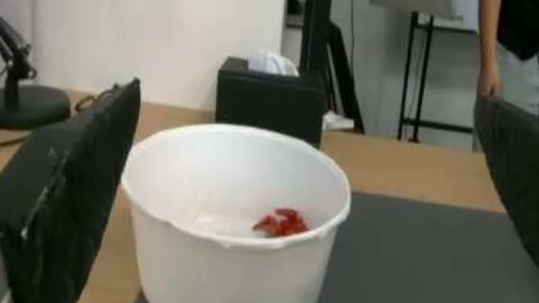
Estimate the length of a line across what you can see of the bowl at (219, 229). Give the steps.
Real span ≈ 18.6 cm
Endpoints: (130, 200), (326, 265)
Span in pixels = √((326 - 130)² + (265 - 200)²) = 206 px
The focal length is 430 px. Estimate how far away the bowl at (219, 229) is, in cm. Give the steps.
Distance from the camera = focal length · real span / span in pixels = 430 · 18.6 / 206 = 38.8 cm
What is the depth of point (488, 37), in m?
1.634
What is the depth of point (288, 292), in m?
0.382
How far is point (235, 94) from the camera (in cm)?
79.9
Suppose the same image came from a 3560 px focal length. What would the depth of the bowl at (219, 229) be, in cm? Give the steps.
Distance from the camera = focal length · real span / span in pixels = 3560 · 18.6 / 206 = 321.4 cm
